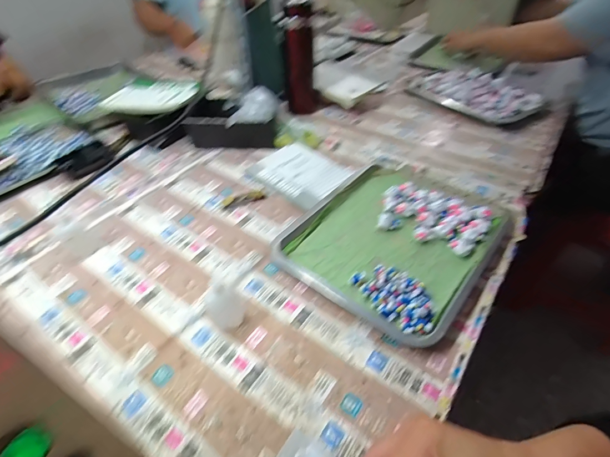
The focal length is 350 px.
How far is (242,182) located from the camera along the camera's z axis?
2.189 ft

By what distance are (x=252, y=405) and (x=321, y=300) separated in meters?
0.151

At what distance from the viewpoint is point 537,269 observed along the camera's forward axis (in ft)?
4.245

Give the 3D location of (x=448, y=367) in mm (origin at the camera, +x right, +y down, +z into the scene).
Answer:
(161, 156, 391)

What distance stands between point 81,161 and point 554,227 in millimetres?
1332

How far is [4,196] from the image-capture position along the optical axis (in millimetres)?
635

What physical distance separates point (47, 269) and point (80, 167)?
0.252m

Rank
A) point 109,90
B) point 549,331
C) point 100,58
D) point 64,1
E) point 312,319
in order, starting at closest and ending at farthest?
point 312,319 → point 109,90 → point 549,331 → point 64,1 → point 100,58

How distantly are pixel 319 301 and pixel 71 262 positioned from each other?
0.374 metres

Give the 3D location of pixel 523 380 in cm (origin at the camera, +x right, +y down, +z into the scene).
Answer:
(61.0, 42.4, 97.3)

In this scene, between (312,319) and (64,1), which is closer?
(312,319)

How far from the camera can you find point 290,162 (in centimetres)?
67.2

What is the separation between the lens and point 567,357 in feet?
3.322

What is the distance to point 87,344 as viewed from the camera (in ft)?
1.394

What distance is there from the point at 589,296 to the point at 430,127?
1.027 metres

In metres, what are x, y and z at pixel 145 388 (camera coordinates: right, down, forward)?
(-0.175, 0.175, 0.383)

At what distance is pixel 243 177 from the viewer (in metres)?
0.673

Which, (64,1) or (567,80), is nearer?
(567,80)

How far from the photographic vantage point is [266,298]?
0.471 meters

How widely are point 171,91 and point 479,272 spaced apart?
0.709 metres

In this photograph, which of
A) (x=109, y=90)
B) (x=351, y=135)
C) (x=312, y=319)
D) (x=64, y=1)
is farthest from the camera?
(x=64, y=1)

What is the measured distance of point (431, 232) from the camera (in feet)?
1.709

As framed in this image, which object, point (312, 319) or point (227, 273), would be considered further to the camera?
point (227, 273)
